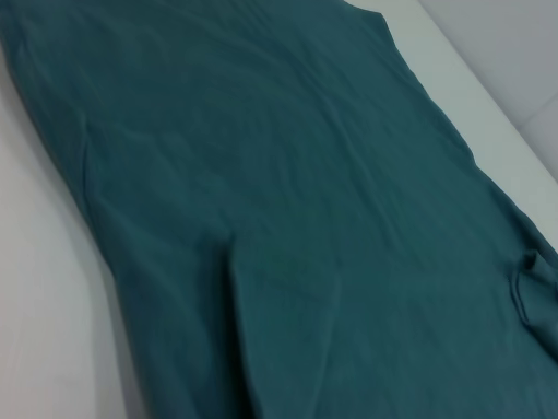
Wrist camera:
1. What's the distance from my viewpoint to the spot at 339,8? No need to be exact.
30 inches
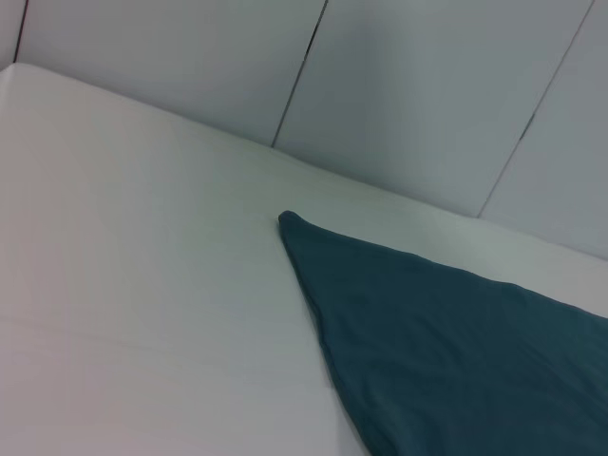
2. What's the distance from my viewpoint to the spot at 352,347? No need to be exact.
18 inches
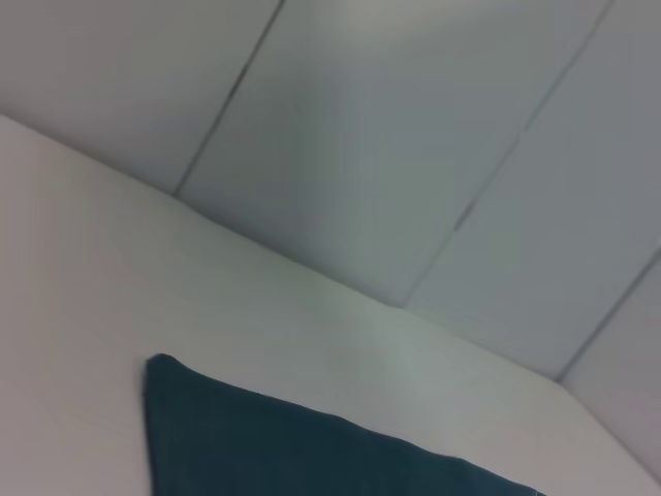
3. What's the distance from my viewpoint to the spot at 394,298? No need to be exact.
40 inches
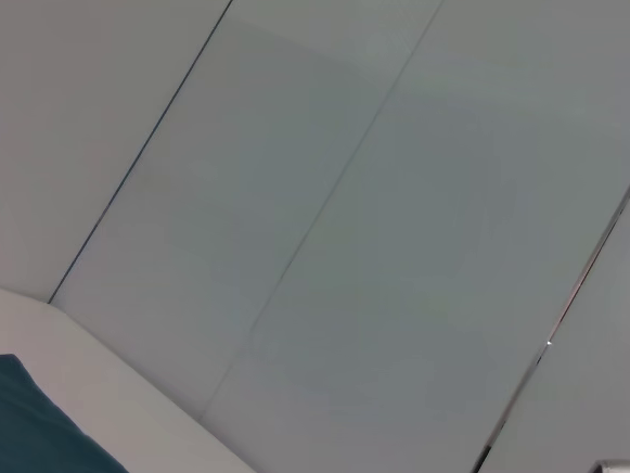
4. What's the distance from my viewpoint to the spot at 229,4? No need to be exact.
49 inches
